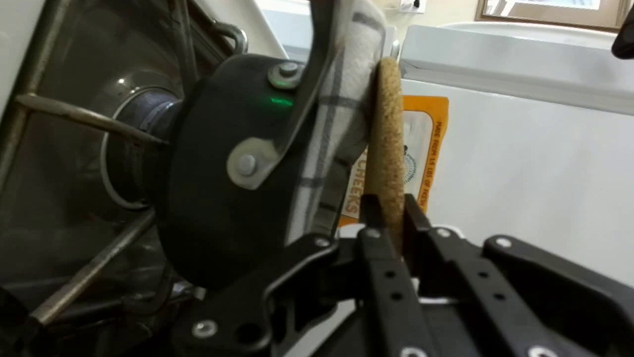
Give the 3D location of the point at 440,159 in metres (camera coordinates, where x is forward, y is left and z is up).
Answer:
(0.432, -0.144, 0.024)

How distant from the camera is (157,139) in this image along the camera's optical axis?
205 millimetres

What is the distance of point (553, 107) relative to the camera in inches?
16.33

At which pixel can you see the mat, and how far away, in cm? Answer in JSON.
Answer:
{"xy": [386, 148], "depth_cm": 15.3}

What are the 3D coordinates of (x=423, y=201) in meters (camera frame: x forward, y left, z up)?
(0.338, -0.097, -0.020)

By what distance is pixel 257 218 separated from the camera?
0.179 m

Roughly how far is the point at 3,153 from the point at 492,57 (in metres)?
0.458

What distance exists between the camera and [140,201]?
10.06 inches

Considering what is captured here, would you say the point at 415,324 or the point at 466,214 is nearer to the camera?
the point at 415,324

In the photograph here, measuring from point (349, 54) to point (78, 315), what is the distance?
208mm

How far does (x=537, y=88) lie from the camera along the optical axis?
1.371ft

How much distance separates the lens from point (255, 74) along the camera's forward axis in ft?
0.658

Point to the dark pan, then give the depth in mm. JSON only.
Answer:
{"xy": [213, 198], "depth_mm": 186}

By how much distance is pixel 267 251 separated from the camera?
181 millimetres

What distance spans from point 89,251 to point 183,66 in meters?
0.130

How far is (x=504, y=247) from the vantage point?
0.386 feet

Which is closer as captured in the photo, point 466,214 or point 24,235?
point 24,235

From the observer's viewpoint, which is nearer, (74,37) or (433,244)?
(433,244)

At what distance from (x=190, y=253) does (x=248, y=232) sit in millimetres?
46
